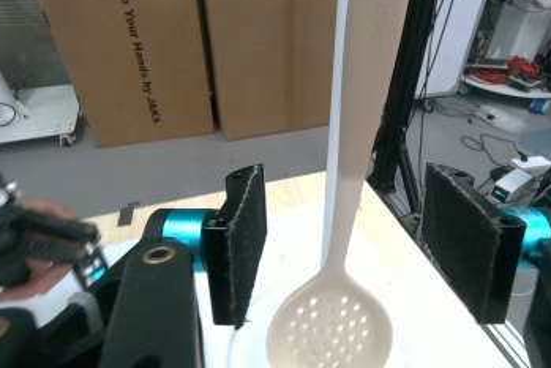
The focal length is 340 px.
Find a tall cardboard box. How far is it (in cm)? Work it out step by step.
Pixel: (127, 33)
Edges: (66, 68), (202, 51)
Size in pixels = √((202 − 66)² + (68 − 51)²) = 137 px
Real size ≈ 61.3 cm
Distance = focal length × real size / size in pixels = 340 × 61.3 / 137 = 152.1 cm
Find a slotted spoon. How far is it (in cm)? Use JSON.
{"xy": [329, 332], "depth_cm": 28.4}
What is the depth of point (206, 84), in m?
1.826
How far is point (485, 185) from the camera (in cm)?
174.5
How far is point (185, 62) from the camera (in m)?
1.716
